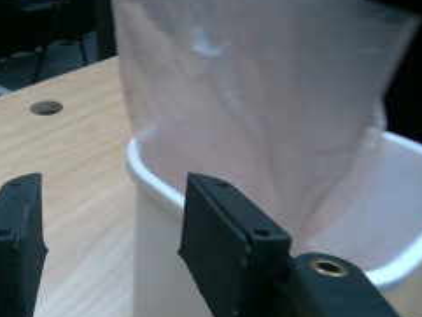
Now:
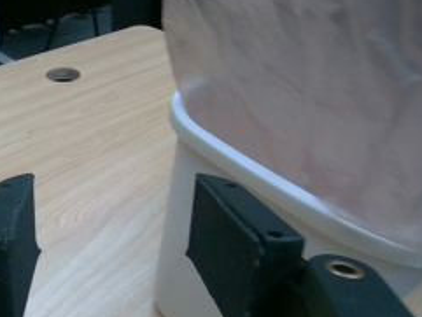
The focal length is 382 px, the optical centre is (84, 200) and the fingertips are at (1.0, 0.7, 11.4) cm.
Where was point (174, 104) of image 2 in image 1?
[130, 150]
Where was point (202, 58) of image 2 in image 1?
[150, 105]
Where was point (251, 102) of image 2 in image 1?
[193, 153]
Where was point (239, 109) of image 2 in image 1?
[184, 159]
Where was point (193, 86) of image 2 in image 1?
[146, 132]
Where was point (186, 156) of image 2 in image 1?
[145, 201]
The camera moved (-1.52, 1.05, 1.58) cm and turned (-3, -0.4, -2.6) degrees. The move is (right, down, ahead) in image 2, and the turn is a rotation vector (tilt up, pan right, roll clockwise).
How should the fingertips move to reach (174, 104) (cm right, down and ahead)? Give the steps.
In image 1: (130, 150)
Lens distortion: small
With the camera's turn undone = (130, 150) rotated by (3, 0.4, 2.6) degrees = (136, 132)
Disparity in x = 136 - 174 = -38 px
Pixels from centre = 136 - 84 = 52 px
Depth = (focal length · move right - pixels from centre · move ahead) / disparity = (382 · (-1.52) - 52 · 1.58) / (-38) = (-580.64 - 82.16) / (-38) = -662.8 / (-38) = 17.4 cm
Right of the camera = (x - centre x) · depth / focal length = (174 - 84) · 17.4 / 382 = 4.1 cm
Down from the camera = (y - centre y) · depth / focal length = (104 - 200) · 17.4 / 382 = -4.4 cm
From the fingertips = (right, down, depth) - fingertips = (4.1, -4.4, 17.4) - (1.0, 0.7, 11.4) = (3.1, -5.1, 6.0) cm
Would the fingertips close on that exact spot? no
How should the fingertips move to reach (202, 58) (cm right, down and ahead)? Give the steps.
In image 1: (150, 105)
Lens distortion: small
With the camera's turn undone = (150, 105) rotated by (3, 0.4, 2.6) degrees = (158, 87)
Disparity in x = 158 - 202 = -44 px
Pixels from centre = 158 - 84 = 74 px
Depth = (focal length · move right - pixels from centre · move ahead) / disparity = (382 · (-1.52) - 74 · 1.58) / (-44) = (-580.64 - 116.92) / (-44) = -697.56 / (-44) = 15.9 cm
Right of the camera = (x - centre x) · depth / focal length = (202 - 84) · 15.9 / 382 = 4.9 cm
Down from the camera = (y - centre y) · depth / focal length = (58 - 200) · 15.9 / 382 = -5.9 cm
From the fingertips = (right, down, depth) - fingertips = (4.9, -5.9, 15.9) - (1.0, 0.7, 11.4) = (3.9, -6.6, 4.5) cm
Would the fingertips close on that exact spot? no
